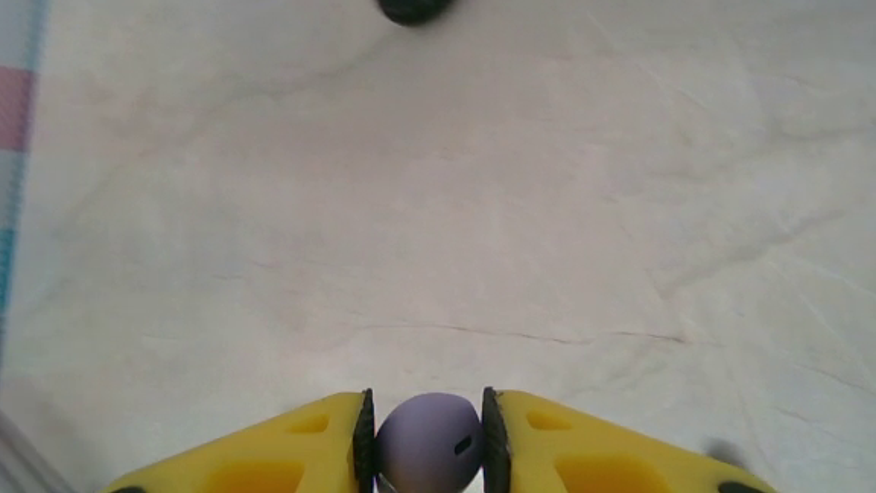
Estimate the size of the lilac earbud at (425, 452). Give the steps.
Real size ≈ 1.6 cm
Edges: (392, 486), (471, 407)
Apparent size = sqrt((471 - 392)^2 + (486 - 407)^2) = 112 px
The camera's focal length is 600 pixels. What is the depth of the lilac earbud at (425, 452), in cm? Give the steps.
Distance from the camera = focal length * real size / apparent size = 600 * 1.6 / 112 = 8.6 cm
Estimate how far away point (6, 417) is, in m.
0.590
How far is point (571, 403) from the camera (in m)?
0.246
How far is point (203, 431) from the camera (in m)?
0.395
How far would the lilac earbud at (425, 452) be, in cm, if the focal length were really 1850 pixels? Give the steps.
Distance from the camera = focal length * real size / apparent size = 1850 * 1.6 / 112 = 26.4 cm
